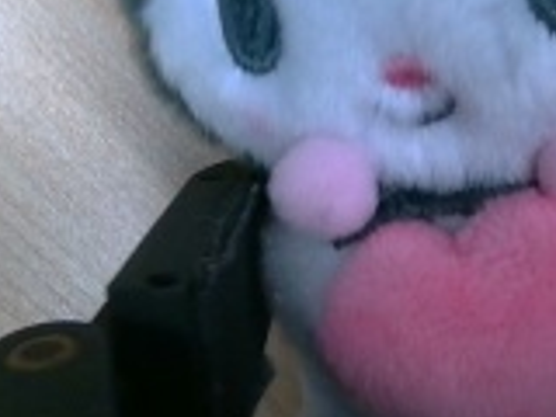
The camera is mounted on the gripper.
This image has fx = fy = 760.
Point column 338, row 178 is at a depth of 64 millimetres.
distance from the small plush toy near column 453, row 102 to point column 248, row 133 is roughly 19 millimetres
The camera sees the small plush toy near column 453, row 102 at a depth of 68 millimetres.
